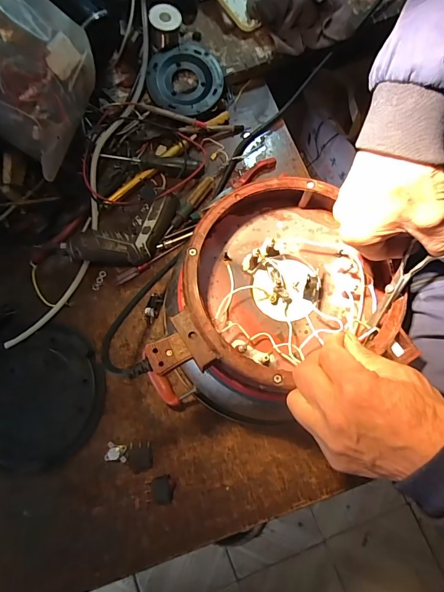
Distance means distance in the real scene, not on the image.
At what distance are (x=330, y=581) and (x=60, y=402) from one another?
103.5 centimetres

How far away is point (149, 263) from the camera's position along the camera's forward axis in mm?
538

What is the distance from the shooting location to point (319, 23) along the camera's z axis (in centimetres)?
58.9

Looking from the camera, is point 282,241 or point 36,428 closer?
point 282,241

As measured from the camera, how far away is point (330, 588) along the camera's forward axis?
1.041 m

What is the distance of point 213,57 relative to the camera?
0.593 m

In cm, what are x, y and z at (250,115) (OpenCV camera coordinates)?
(4.8, -30.7, 61.4)

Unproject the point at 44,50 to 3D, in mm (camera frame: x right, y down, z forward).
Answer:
(-208, -287, 423)

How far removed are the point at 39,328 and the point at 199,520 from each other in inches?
13.11

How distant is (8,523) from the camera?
44.8 cm

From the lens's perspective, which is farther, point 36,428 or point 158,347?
point 36,428

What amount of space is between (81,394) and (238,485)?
0.781ft

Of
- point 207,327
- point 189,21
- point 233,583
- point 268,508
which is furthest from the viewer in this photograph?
point 233,583

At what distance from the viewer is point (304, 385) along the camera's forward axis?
0.948ft

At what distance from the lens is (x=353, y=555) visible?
1067mm

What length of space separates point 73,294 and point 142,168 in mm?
226

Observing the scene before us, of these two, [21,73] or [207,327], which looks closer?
[207,327]

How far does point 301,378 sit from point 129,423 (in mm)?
285

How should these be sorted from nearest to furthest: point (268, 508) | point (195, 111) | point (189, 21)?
point (268, 508) → point (195, 111) → point (189, 21)

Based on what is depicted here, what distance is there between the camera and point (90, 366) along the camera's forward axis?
19.48 inches

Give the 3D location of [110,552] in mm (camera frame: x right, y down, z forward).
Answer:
(-134, 308, 433)

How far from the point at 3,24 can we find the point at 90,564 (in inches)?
24.54

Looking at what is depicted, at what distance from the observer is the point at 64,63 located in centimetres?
43.8
